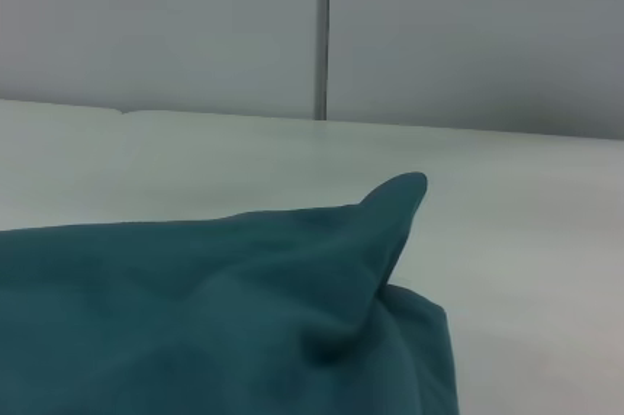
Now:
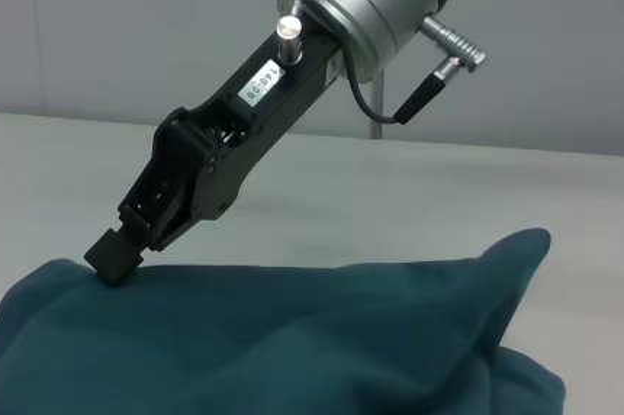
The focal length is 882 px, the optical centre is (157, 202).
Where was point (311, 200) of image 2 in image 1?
[252, 182]
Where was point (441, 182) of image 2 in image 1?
[387, 161]
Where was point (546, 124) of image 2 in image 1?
[493, 101]
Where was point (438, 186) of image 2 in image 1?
[384, 166]
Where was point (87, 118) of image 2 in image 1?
[23, 98]
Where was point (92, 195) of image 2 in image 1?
[22, 178]
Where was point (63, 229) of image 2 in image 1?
out of view
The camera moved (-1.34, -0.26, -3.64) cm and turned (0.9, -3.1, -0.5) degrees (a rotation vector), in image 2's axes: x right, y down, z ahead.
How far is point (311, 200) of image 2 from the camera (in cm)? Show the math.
In image 1: (252, 182)
Lens distortion: small
Without the rotation = (252, 182) rotated by (-0.9, 3.1, 0.5) degrees = (301, 197)
Shift in x = 301 − 311 = -10 px
Pixels from centre = 301 − 157 = 144 px
Depth = (focal length × move right − pixels from centre × move ahead) ÷ shift = (882 × (-1.34) − 144 × (-3.64)) ÷ (-10) = (-1181.88 − (-524.16)) ÷ (-10) = -657.72 ÷ (-10) = 65.8 cm
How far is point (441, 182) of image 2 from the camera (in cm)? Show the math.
In image 1: (387, 161)
Lens distortion: small
Without the rotation = (387, 161) rotated by (-0.9, 3.1, 0.5) degrees = (439, 177)
Shift in y = 177 − 182 = -5 px, too small to triangulate
Depth by eye ≈ 68.7 cm
